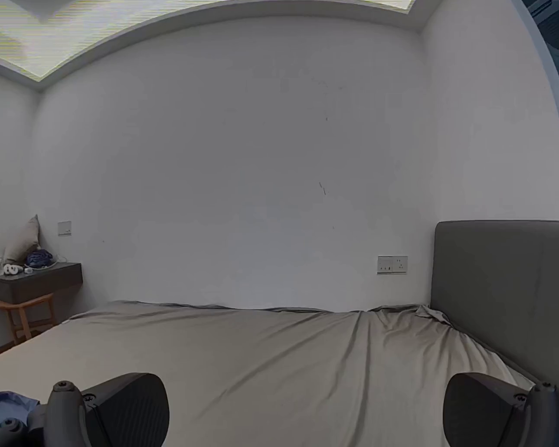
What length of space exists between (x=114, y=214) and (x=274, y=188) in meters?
1.02

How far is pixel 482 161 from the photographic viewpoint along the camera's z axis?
0.91m

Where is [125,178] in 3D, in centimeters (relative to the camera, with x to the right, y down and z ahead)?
(-95.8, -30.6, 135.5)

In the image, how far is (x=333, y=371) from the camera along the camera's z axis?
0.65 m

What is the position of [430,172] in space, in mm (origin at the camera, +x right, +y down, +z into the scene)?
(830, -315, 1200)

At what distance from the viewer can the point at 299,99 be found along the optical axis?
4.179 ft

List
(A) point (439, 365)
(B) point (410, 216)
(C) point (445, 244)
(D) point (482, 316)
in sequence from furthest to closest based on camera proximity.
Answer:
(B) point (410, 216)
(C) point (445, 244)
(D) point (482, 316)
(A) point (439, 365)

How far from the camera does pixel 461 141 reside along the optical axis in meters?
1.07

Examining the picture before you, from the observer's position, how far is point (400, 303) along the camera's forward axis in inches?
47.98

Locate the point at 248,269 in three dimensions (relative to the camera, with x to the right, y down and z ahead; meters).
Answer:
(-0.168, 0.238, 1.289)

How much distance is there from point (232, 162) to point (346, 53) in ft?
3.13

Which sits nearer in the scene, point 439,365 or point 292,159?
point 439,365

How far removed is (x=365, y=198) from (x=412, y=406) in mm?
1006

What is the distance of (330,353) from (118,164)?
1.60 m

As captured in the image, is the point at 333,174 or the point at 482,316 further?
the point at 333,174

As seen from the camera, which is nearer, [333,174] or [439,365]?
[439,365]

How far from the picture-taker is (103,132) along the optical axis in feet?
4.52

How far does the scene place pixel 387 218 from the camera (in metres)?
1.23

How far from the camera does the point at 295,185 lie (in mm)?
1273

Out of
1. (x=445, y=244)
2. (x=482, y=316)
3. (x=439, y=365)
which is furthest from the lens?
(x=445, y=244)

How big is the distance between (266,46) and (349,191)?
3.388 feet

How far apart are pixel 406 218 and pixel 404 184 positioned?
7.42 inches

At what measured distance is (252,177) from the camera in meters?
1.29
